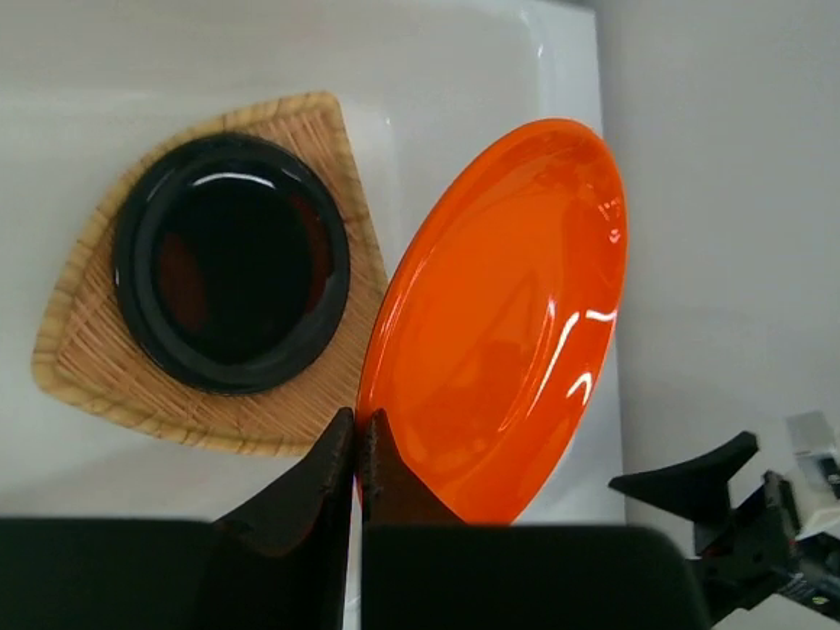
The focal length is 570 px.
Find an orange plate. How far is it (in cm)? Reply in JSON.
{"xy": [494, 326], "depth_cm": 19.8}
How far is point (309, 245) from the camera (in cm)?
36.1
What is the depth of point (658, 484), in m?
0.479
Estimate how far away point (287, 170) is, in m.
0.340
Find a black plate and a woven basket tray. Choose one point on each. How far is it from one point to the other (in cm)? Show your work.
Black plate: at (231, 245), depth ≈ 33.0 cm
Woven basket tray: at (89, 362), depth ≈ 28.3 cm
Offset across the image ≈ 8.9 cm
Depth offset = 33.0 - 28.3 = 4.7 cm
Total distance = √(offset across the image² + depth offset²) = √(8.9² + 4.7²) = 10.1 cm
